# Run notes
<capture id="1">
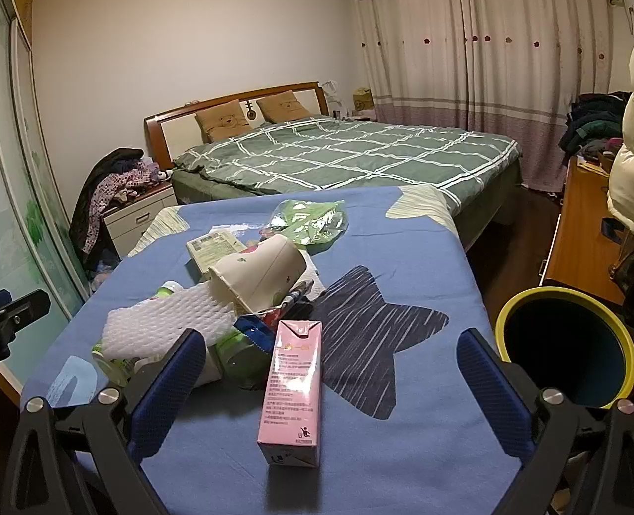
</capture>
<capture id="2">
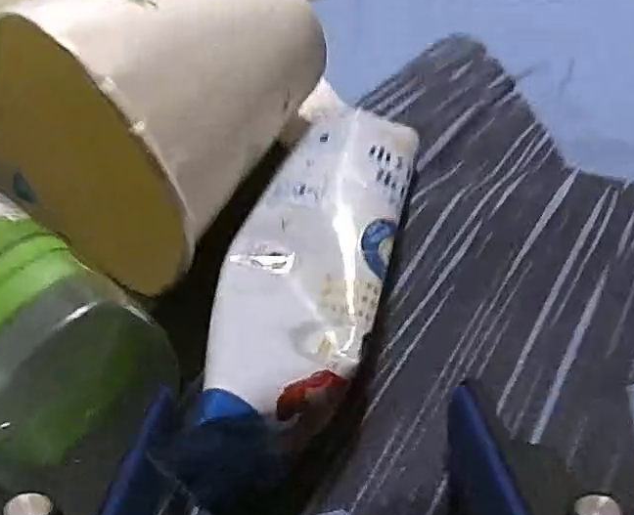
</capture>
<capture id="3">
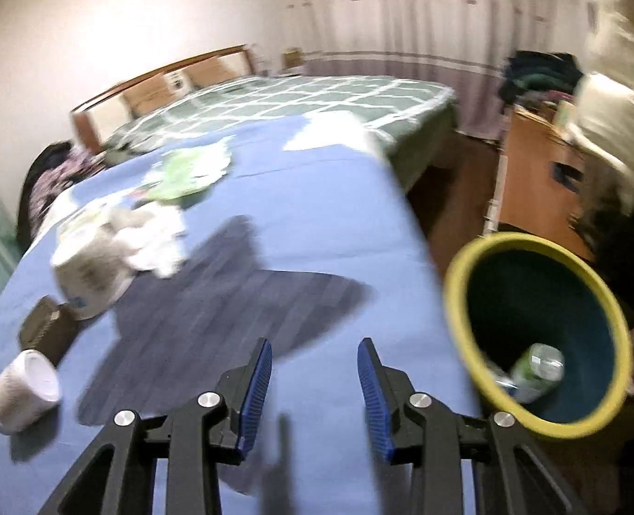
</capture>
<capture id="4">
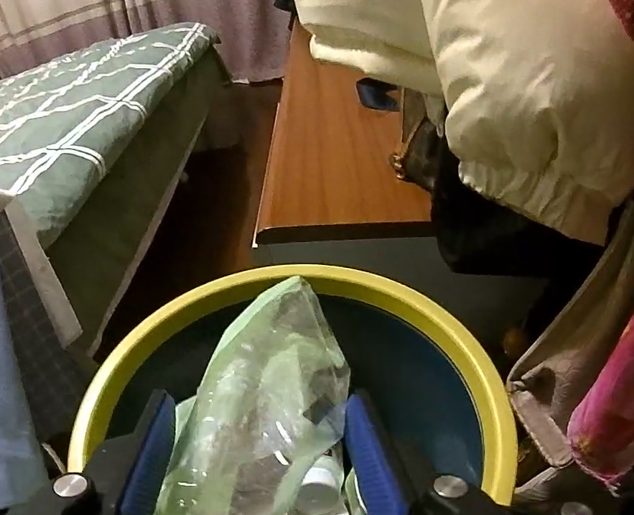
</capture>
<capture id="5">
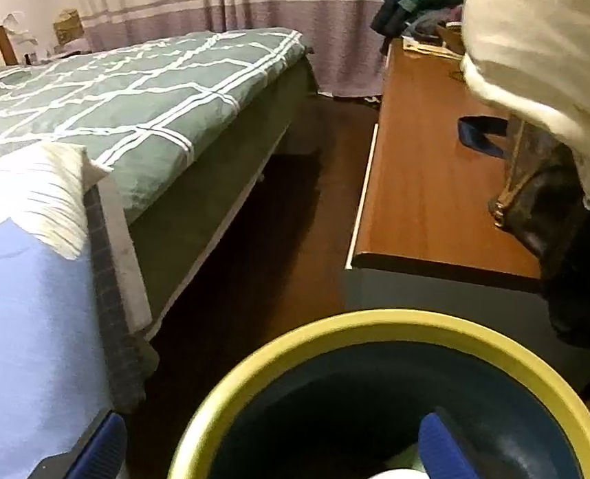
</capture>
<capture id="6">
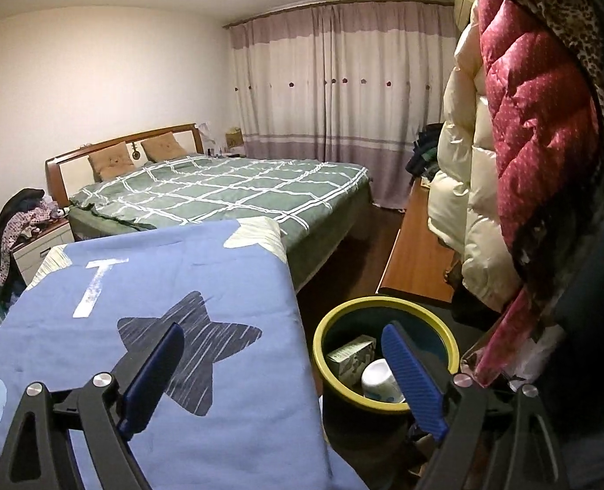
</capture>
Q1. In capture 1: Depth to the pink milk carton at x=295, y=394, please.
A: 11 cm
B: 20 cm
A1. B

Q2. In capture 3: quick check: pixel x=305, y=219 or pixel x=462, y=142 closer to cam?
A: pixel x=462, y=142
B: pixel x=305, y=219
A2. B

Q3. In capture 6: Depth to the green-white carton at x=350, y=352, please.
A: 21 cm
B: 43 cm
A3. B

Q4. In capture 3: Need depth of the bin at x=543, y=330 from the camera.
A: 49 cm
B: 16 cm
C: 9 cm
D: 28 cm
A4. D

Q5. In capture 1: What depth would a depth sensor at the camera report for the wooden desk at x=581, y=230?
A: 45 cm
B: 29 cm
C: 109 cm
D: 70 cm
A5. D

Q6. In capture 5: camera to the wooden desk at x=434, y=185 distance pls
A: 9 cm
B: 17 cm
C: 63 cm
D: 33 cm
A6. C

